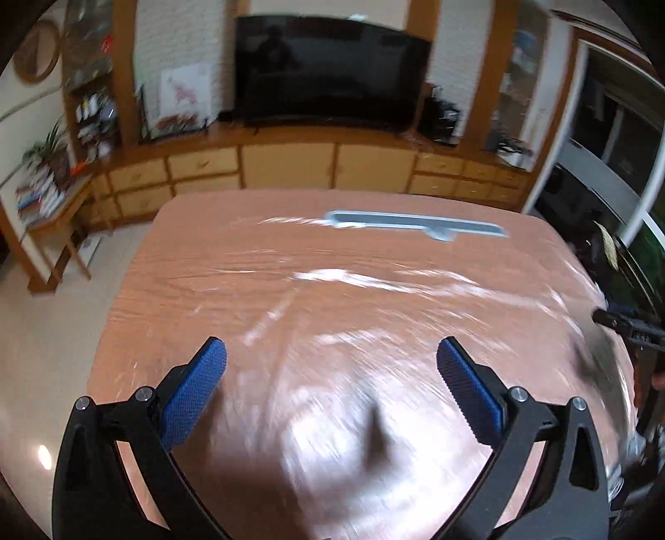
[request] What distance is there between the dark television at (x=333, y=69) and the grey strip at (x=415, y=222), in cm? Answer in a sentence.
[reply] Measured point to point, the dark television at (x=333, y=69) and the grey strip at (x=415, y=222) are 142.3 centimeters apart.
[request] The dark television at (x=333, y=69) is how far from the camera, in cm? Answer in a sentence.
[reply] From the lens, the dark television at (x=333, y=69) is about 115.8 centimeters away.
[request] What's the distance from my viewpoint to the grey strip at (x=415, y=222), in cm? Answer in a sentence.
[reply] The camera depth at the grey strip at (x=415, y=222) is 30.1 centimeters.
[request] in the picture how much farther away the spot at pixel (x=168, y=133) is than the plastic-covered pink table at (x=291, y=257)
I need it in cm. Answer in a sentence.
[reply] The front-to-back separation from the plastic-covered pink table at (x=291, y=257) back to the spot at pixel (x=168, y=133) is 97.8 centimeters.
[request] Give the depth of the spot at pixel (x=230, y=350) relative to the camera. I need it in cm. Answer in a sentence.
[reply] Along the camera's viewing axis, the spot at pixel (x=230, y=350) is 16.9 centimeters out.
